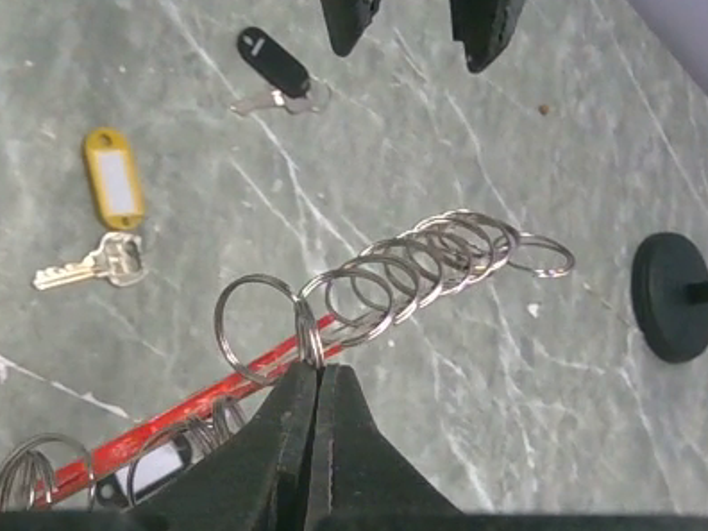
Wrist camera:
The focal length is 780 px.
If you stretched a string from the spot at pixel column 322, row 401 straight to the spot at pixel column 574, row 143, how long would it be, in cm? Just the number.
53.1
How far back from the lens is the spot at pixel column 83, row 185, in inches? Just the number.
14.0
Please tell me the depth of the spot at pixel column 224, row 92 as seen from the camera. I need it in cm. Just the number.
41.3
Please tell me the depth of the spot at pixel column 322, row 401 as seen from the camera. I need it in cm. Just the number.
12.2
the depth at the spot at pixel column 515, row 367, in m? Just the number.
0.525
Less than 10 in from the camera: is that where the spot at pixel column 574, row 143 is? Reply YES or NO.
NO
